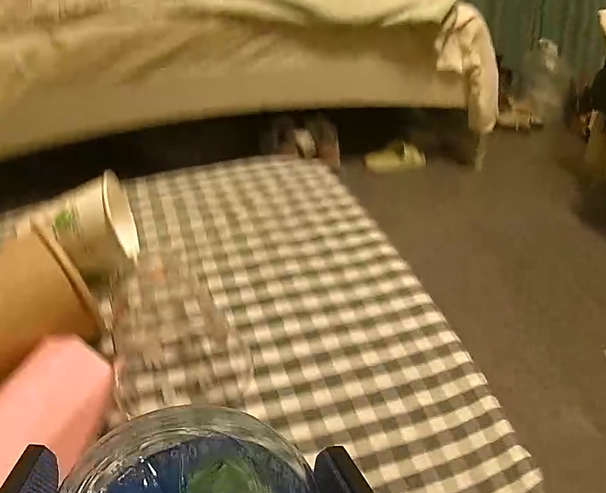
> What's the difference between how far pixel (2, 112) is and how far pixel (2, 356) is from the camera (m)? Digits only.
0.869
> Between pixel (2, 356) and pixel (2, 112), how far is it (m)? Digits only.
1.212
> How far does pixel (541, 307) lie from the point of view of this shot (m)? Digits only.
1.083
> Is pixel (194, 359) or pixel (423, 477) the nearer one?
pixel (423, 477)
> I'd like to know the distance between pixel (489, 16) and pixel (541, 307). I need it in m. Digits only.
2.629
